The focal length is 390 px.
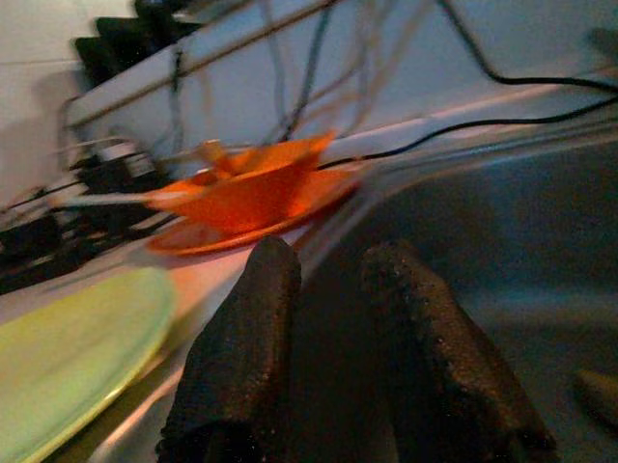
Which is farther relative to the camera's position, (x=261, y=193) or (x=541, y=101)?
(x=541, y=101)

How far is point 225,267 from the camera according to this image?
311 millimetres

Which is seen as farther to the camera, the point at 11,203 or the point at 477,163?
the point at 11,203

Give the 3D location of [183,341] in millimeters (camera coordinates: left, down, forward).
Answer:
(67, 63, 209)

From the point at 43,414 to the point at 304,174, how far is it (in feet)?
0.827

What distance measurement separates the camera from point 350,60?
1.568 feet

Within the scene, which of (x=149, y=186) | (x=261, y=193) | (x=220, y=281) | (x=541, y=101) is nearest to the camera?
(x=220, y=281)

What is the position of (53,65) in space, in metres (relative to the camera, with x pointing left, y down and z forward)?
(0.521, -0.331, 0.783)

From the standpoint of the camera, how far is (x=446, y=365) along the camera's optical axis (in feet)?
0.196

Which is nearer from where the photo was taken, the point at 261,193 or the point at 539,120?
the point at 261,193

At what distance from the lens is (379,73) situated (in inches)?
18.64

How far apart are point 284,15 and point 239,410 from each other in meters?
0.513

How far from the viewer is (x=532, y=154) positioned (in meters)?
0.357

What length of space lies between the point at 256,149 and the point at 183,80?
0.237 m

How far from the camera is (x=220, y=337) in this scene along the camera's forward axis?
6.4 centimetres

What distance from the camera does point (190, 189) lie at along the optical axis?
40.1 cm

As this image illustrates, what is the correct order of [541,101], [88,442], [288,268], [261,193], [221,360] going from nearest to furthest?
[221,360] < [288,268] < [88,442] < [261,193] < [541,101]

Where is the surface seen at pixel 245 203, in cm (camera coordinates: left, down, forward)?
(5.5, -2.1, 34.0)

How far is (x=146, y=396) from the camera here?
0.173 metres

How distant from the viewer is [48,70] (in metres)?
0.777

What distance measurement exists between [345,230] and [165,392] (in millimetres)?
191

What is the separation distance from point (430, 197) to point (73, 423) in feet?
1.113

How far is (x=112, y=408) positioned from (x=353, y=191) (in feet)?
0.893
